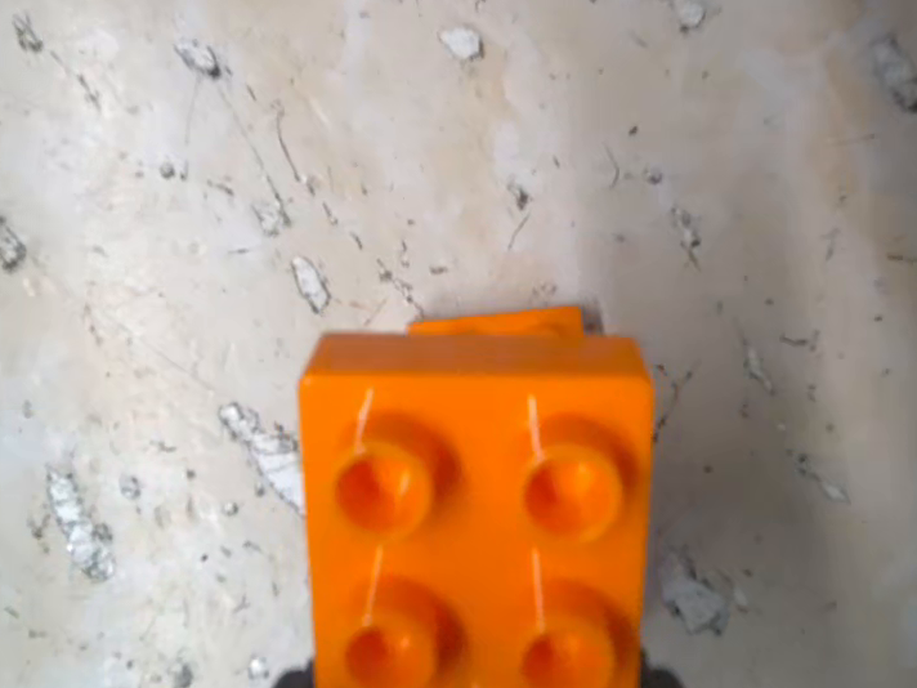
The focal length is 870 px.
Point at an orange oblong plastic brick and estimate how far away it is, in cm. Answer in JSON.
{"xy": [477, 429], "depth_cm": 7.3}
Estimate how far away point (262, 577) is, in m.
0.16
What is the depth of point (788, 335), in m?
0.16
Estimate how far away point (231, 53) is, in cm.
16.8
